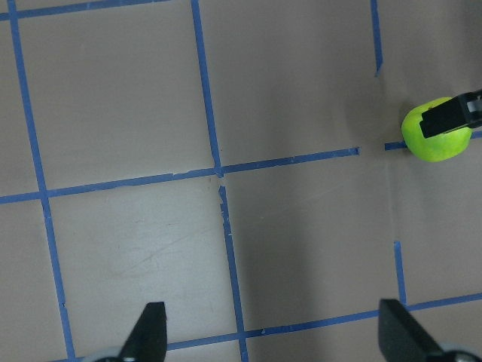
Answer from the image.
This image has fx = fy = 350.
distance left right from fingers to the green apple in inches? Number only. Count right as positive.

+8.9

Where does the green apple lie vertically with respect to the gripper's line of approach, according to the wrist camera in inches? Number only. Positive means down.

-2.7

Tool tip moves 8 inches along its heading. Still short of the green apple afterwards?

Yes

